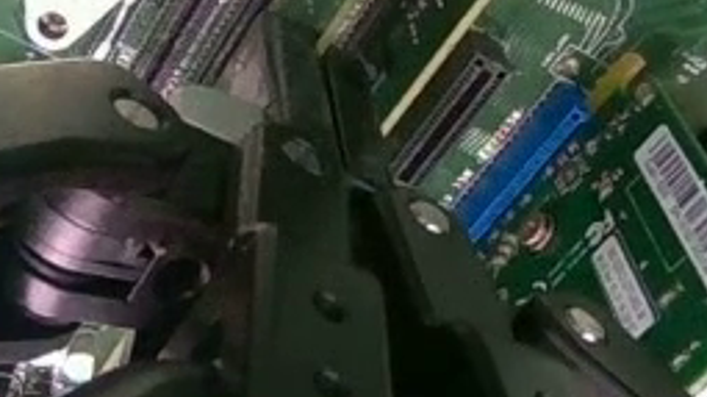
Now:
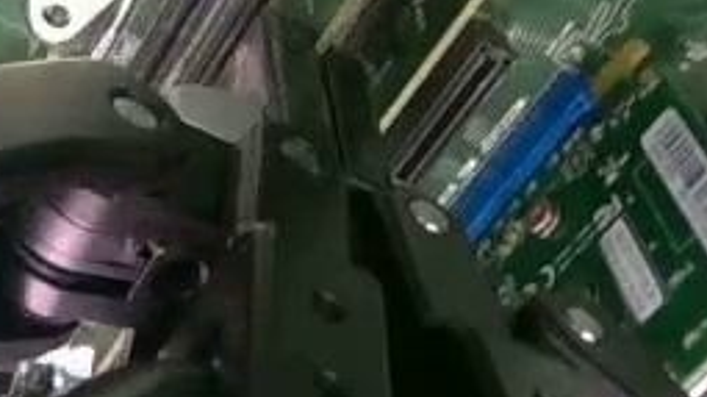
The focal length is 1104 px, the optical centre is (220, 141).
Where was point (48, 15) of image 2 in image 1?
[44, 24]
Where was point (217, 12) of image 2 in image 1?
[212, 24]
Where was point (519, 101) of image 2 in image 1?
[515, 112]
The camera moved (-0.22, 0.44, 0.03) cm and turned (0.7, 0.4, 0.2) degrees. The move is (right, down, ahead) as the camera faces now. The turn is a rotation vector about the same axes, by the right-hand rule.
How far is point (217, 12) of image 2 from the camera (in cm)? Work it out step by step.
Same point in image 1: (212, 24)
Lens distortion: small
With the camera's turn undone = (212, 24) rotated by (-0.7, -0.4, -0.2) degrees = (204, 38)
Shift in y = 38 − 12 = 26 px
Pixels from centre = 38 − 141 = -103 px
Depth = (focal length × move down − pixels from centre × move ahead) ÷ shift = (1104 × 0.44 − (-103) × 0.03) ÷ 26 = (485.76 − (-3.09)) ÷ 26 = 488.85 ÷ 26 = 18.8 cm
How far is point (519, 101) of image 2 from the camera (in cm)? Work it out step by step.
Same point in image 1: (515, 112)
Lens distortion: small
With the camera's turn undone = (515, 112) rotated by (-0.7, -0.4, -0.2) degrees = (507, 125)
Shift in y = 125 − 101 = 24 px
Pixels from centre = 125 − 141 = -16 px
Depth = (focal length × move down − pixels from centre × move ahead) ÷ shift = (1104 × 0.44 − (-16) × 0.03) ÷ 24 = (485.76 − (-0.48)) ÷ 24 = 486.24 ÷ 24 = 20.3 cm
